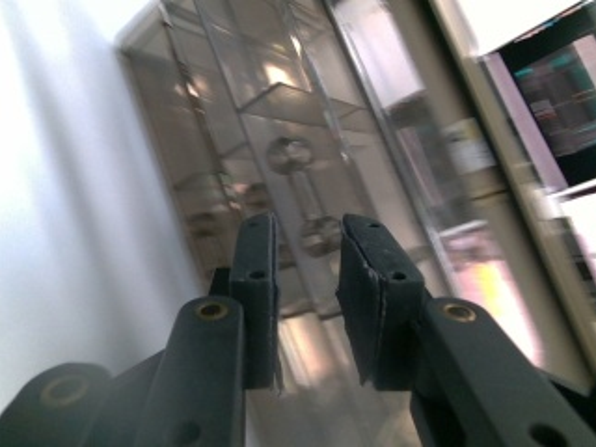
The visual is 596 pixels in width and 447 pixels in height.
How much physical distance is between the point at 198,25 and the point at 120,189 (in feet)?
0.263

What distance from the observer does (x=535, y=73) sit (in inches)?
68.03

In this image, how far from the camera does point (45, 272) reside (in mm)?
134

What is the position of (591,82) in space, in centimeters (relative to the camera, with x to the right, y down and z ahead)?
(114.7, -55.2, 164.9)

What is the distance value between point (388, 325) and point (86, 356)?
0.361 ft

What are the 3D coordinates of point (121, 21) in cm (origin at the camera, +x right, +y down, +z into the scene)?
(-9.5, -10.9, 21.1)

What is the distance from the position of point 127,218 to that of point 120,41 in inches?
3.87

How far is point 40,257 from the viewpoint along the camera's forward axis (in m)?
0.134

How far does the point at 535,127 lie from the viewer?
174.0 cm

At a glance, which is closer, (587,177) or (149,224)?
(149,224)

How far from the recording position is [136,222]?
17.1 centimetres

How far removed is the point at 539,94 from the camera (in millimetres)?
1726

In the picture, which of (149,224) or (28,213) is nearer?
(28,213)

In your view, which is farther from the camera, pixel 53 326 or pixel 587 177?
pixel 587 177

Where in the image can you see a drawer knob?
(289, 153)

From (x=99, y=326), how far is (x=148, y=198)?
6.2 cm

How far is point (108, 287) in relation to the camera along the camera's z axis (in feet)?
0.493

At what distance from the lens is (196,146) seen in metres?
0.179
